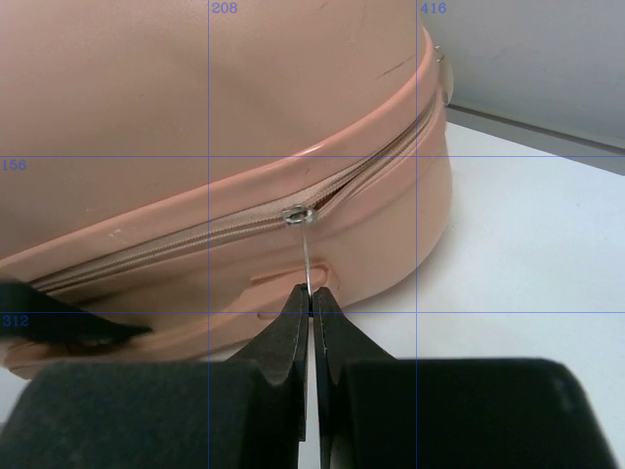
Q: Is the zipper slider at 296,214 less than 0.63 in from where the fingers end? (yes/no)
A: no
